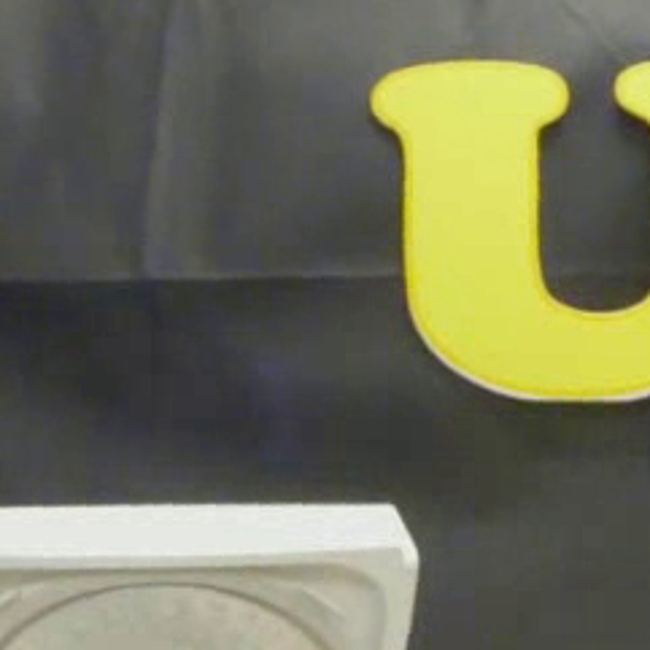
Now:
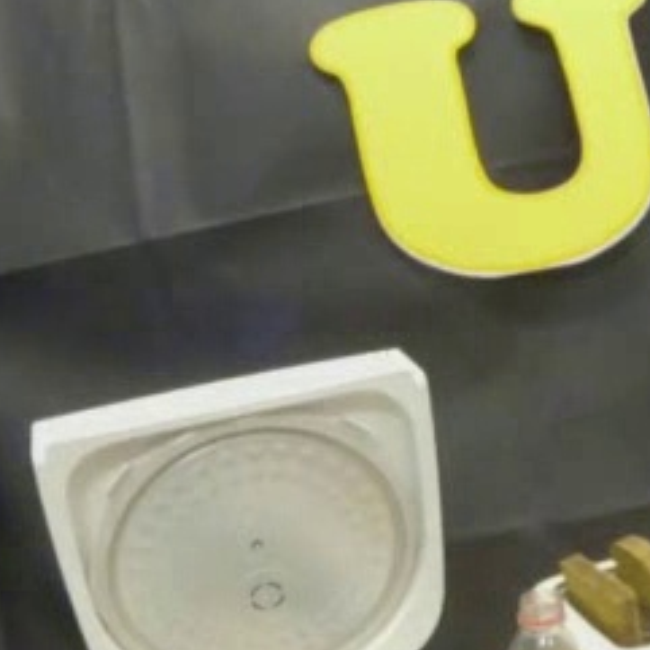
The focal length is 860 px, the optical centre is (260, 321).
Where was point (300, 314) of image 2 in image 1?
[296, 401]
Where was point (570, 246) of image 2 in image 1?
[621, 380]
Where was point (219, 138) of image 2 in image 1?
[251, 178]
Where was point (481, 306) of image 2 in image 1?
[505, 427]
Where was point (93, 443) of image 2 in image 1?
out of view
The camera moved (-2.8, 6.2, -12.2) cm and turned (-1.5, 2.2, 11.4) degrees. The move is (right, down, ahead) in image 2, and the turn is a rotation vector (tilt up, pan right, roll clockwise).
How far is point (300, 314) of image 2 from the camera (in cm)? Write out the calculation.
Match in image 1: (296, 401)
Lens distortion: too large to triangulate
Depth by eye: about 92.5 cm
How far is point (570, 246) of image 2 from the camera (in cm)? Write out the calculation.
Match in image 1: (621, 380)
Lens distortion: too large to triangulate
Depth by eye: about 82.8 cm
